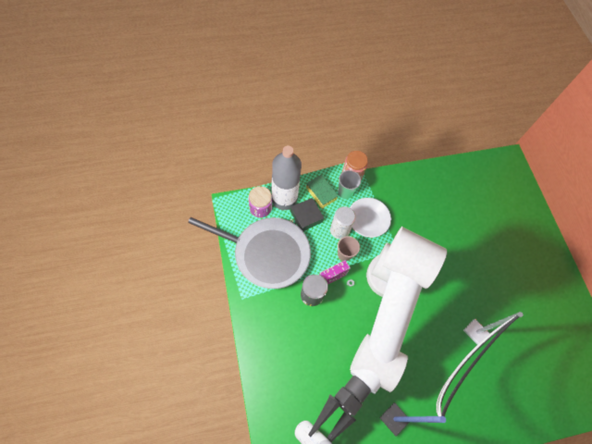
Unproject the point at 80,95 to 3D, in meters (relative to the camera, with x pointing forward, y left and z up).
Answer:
(2.601, 1.238, 0.727)

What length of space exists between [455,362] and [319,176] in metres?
0.738

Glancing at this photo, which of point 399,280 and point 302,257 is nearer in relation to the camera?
point 399,280

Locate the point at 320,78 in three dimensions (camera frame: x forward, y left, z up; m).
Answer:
(2.753, -0.149, 0.876)

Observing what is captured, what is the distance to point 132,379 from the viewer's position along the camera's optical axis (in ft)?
6.603

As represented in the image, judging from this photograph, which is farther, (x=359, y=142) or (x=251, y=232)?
(x=359, y=142)

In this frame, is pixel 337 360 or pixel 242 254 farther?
pixel 242 254

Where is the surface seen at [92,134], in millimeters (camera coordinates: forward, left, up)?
(2503, 1125, 484)

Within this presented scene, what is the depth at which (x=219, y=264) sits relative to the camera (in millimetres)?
2248

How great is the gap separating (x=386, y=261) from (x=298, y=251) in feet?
1.468

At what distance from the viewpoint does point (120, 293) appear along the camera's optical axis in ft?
7.092

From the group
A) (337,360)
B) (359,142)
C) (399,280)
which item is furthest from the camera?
(359,142)

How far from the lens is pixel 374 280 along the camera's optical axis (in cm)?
142.9

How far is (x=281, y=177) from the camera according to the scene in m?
1.337

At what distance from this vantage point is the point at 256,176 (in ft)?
8.064

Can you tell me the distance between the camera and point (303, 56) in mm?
2812

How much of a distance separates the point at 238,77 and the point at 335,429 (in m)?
2.129

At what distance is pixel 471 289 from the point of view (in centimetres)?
147.2

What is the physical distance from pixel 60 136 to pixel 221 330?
55.55 inches

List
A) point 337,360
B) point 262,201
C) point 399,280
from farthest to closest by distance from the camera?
1. point 262,201
2. point 337,360
3. point 399,280

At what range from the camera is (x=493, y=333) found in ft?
3.990

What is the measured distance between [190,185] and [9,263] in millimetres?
938

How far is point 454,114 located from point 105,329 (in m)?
2.241
